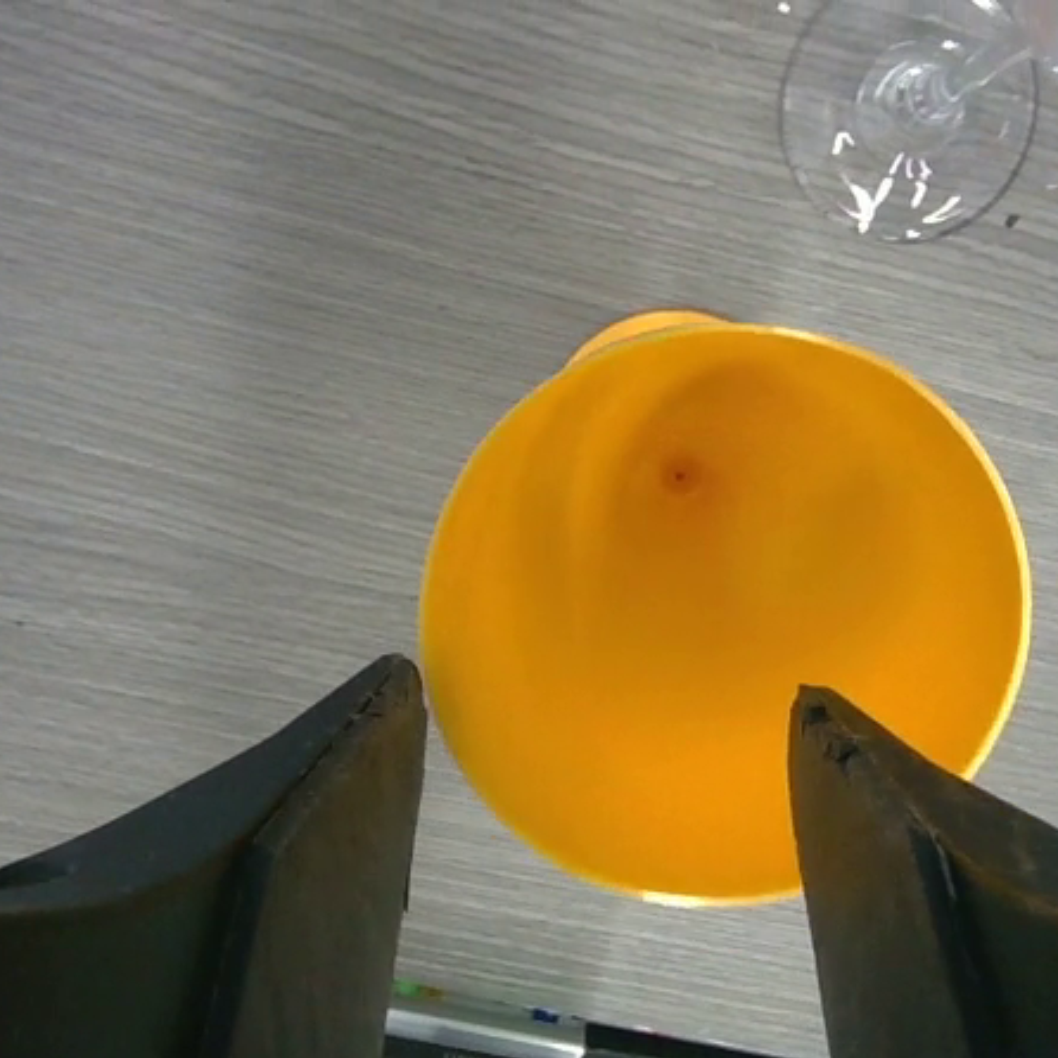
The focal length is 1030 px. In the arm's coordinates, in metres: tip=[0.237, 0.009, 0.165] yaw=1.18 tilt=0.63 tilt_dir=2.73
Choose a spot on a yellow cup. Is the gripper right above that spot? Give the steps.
Yellow cup: pixel (729, 527)
Spot straight below the gripper: (606, 600)
Error right in the picture: about 0.027 m
Error up in the picture: about 0.009 m
Picture right, in the arm's axes = (cos(yaw), sin(yaw)) = (cos(1.18), sin(1.18)) = (0.381, 0.925)
Picture up, in the arm's axes = (-sin(yaw), cos(yaw)) = (-0.925, 0.381)
Move = error right * picture right + error up * picture up = 0.027 * (0.381, 0.925) + 0.009 * (-0.925, 0.381) = (0.002, 0.028) m
New position = tip + move = (0.237, 0.009) + (0.002, 0.028) = (0.239, 0.037) m
Length of the move = sqrt(0.002^2 + 0.028^2) = 0.028 m
Lined up (within 0.02 m)? 0.028 >= 0.02, so no
